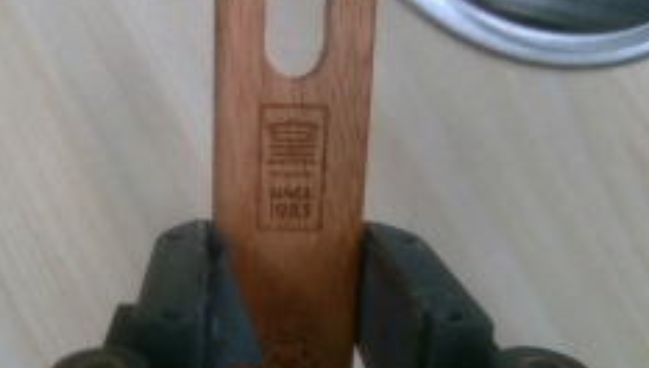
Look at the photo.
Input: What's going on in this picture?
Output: Two dark gripper fingers are on either side of a flat brown wooden piece with a rounded slot and a stamped logo, above a pale wood-grain surface with part of a round metal-rimmed object at the top right.
Input: Is the spot at pixel (366, 335) at less than 0.13 m from the camera?
Output: Yes
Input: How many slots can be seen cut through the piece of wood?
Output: There is one slot visible in the wood.
Input: What's the distance to the spot at pixel (73, 73) from the camera position, in metres? Roughly is fine.
Output: Roughly 0.17 m
Input: Please report the distance between the lens and the wooden spatula near (293, 174). In metres, please. Roughly is fine.
Output: Roughly 0.09 m
Input: Depth of the spot at pixel (104, 104) from the viewer, in metres? Roughly is fine.
Output: Roughly 0.17 m
